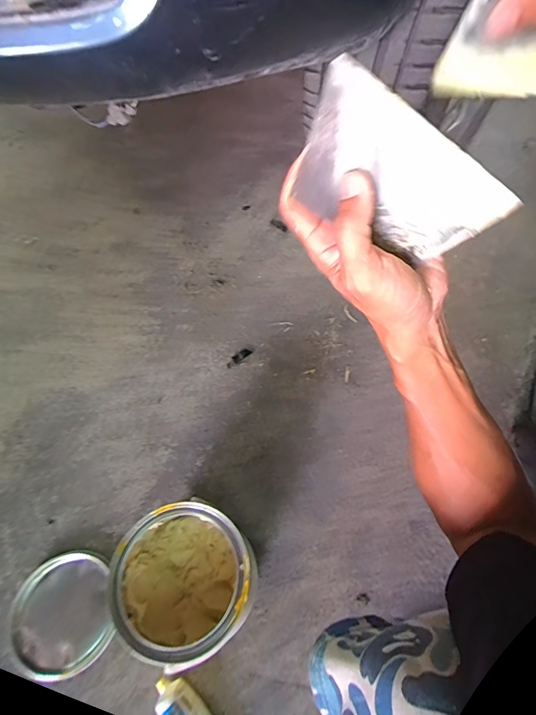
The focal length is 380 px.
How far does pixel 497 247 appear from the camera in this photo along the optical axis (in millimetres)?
937

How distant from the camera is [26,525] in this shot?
23.33 inches

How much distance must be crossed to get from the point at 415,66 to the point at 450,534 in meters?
0.63

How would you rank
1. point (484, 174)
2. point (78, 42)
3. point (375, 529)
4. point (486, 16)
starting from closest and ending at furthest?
point (484, 174) < point (486, 16) < point (78, 42) < point (375, 529)

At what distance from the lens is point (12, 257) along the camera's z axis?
0.87 meters

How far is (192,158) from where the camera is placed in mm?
1076

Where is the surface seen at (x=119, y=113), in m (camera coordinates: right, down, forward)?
(-0.171, -0.280, 0.442)

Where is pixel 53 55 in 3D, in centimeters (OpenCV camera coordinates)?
(-16.8, -23.7, 30.1)

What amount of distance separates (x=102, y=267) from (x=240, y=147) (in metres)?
0.56

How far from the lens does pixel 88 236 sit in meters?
0.92

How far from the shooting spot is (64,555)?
60.2 cm

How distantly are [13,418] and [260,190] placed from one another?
0.79 meters

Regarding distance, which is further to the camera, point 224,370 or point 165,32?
point 224,370

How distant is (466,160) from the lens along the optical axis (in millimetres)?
210

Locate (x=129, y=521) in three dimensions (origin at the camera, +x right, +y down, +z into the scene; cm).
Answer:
(-22.1, 26.1, 61.2)

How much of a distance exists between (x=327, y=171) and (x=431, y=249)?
0.284 ft

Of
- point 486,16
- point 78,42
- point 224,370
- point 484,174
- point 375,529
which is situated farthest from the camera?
point 224,370

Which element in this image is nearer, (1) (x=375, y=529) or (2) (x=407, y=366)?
(2) (x=407, y=366)

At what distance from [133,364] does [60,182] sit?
1.979 ft

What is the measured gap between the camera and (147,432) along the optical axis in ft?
2.23

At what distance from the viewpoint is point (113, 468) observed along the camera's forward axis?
64.9cm

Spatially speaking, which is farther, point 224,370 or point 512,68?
point 224,370

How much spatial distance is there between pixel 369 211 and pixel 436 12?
50.3cm
